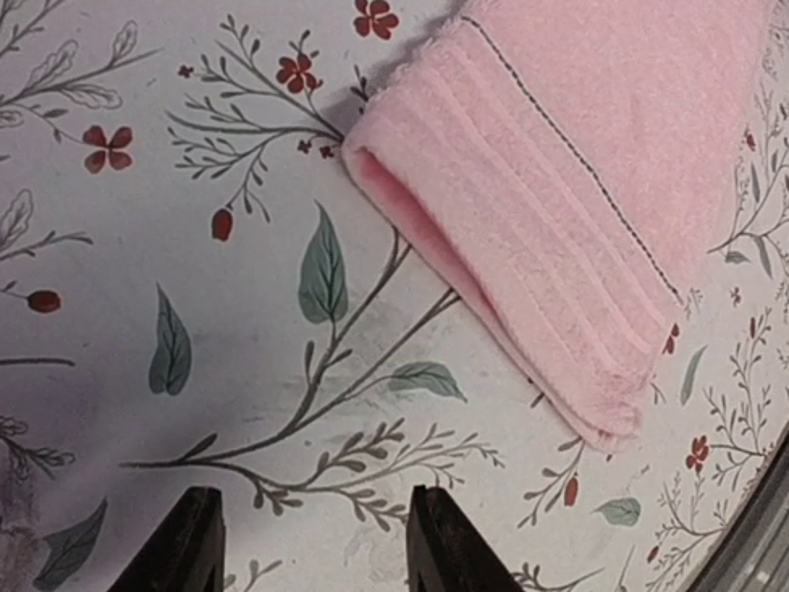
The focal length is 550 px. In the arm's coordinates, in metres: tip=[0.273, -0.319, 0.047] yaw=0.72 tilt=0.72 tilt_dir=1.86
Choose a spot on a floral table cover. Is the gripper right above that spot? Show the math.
Floral table cover: at (102, 280)
Where the gripper would land: (259, 464)
Offset right in the image ≈ -0.041 m
Offset up in the image ≈ 0.046 m
Image right, in the arm's axes = (cos(yaw), sin(yaw)) = (cos(0.72), sin(0.72)) = (0.752, 0.659)
Image up, in the arm's axes = (-sin(yaw), cos(yaw)) = (-0.659, 0.752)
Move = offset right × image right + offset up × image up = -0.041 × (0.752, 0.659) + 0.046 × (-0.659, 0.752) = (-0.061, 0.008) m
Goal = tip + move = (0.273, -0.319) + (-0.061, 0.008) = (0.212, -0.311) m
Distance to move = √((-0.061)² + 0.008²) = 0.062 m
Lined up (within 0.02 m)? 0.062 ≥ 0.02, so no
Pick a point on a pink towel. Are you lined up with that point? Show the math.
Pink towel: at (548, 152)
Where the gripper would land: (259, 464)
Offset right in the image ≈ 0.103 m
Offset up in the image ≈ 0.096 m
Image right, in the arm's axes = (cos(yaw), sin(yaw)) = (cos(0.72), sin(0.72)) = (0.752, 0.659)
Image up, in the arm's axes = (-sin(yaw), cos(yaw)) = (-0.659, 0.752)
Move = offset right × image right + offset up × image up = 0.103 × (0.752, 0.659) + 0.096 × (-0.659, 0.752) = (0.014, 0.140) m
Goal = tip + move = (0.273, -0.319) + (0.014, 0.140) = (0.287, -0.179) m
Distance to move = √(0.014² + 0.140²) = 0.141 m
Lined up (within 0.02 m)? 0.141 ≥ 0.02, so no
